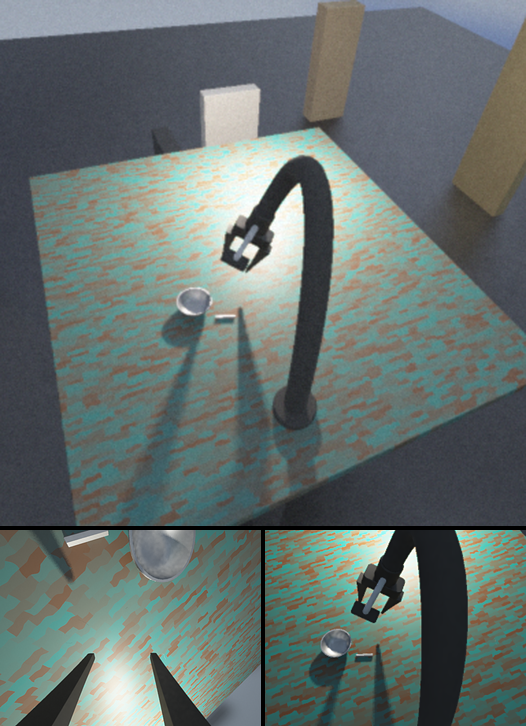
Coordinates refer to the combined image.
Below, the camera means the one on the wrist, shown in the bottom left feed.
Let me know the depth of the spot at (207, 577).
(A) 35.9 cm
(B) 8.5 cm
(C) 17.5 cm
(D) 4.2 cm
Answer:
C
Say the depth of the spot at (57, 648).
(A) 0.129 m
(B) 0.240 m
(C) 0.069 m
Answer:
A
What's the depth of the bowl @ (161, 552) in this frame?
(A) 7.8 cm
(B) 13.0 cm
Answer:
B
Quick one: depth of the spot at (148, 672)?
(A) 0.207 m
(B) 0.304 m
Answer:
A
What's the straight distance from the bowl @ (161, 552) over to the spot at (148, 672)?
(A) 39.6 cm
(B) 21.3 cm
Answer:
B
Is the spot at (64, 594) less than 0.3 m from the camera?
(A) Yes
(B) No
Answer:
A
